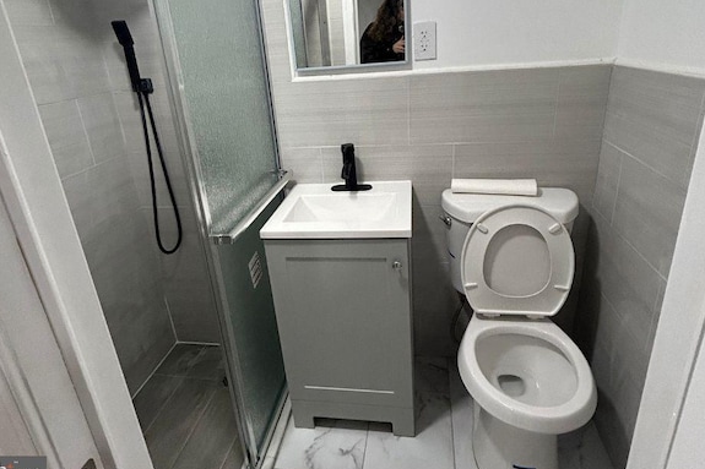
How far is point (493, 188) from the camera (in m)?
1.554
